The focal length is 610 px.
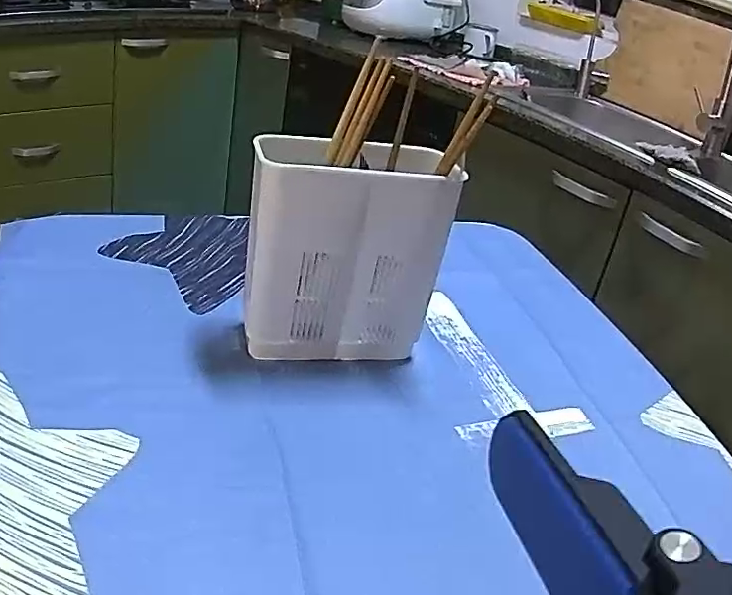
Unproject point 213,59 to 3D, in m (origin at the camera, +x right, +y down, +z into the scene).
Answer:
(-0.442, -0.716, 1.699)

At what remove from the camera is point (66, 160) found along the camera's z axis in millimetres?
1575

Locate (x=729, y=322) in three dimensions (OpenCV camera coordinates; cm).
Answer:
(56.7, 4.9, 82.3)

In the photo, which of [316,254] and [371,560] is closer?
[371,560]

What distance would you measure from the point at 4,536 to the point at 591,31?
5.399 feet

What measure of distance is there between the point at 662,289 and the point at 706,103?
591mm

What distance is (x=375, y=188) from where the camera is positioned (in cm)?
39.5

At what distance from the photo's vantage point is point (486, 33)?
5.191 ft

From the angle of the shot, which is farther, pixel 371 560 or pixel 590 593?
pixel 371 560

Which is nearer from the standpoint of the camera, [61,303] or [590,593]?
[590,593]

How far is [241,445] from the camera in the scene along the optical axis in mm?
379

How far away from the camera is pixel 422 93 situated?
122.1 cm

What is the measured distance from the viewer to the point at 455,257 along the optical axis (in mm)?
669

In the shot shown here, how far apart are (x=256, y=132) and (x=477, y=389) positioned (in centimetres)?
146.6

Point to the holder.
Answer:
(351, 257)

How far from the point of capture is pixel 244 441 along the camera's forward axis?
38.3 cm

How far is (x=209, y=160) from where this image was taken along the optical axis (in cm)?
189.0

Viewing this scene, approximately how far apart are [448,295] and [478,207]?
62.9 cm
